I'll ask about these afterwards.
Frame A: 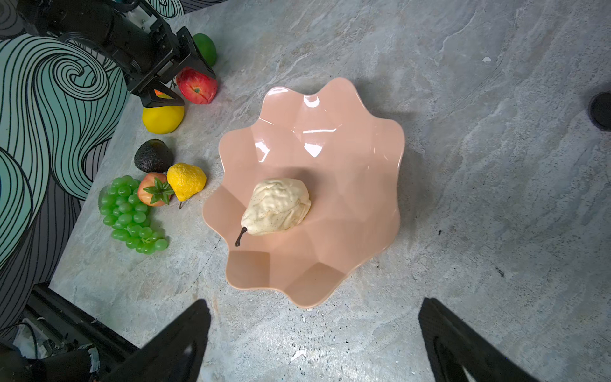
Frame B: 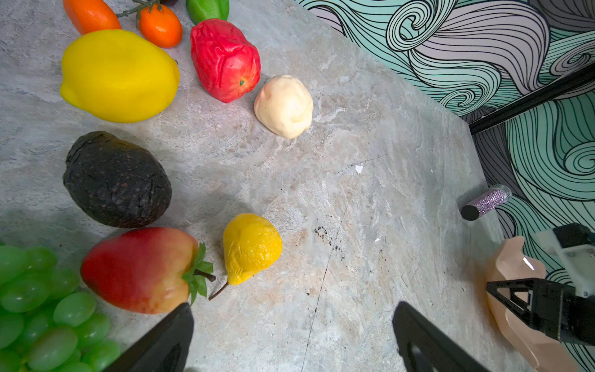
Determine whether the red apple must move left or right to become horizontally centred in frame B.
Right

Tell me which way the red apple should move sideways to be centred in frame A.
Right

